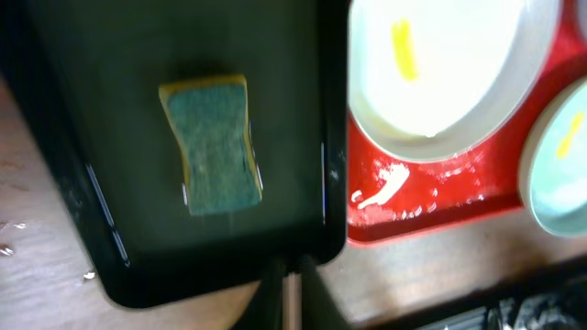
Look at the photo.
Input: the sponge how wide
Reply in plain English.
Output: That'd be about 47 millimeters.
Input: Which is nearest the camera out of the red tray at (457,191) and the dark green tray at (93,51)? Reply in plain English.
Output: The nearer one is the dark green tray.
Input: Length of the sponge? Reply in plain English.
Output: Looks like 96 millimeters.
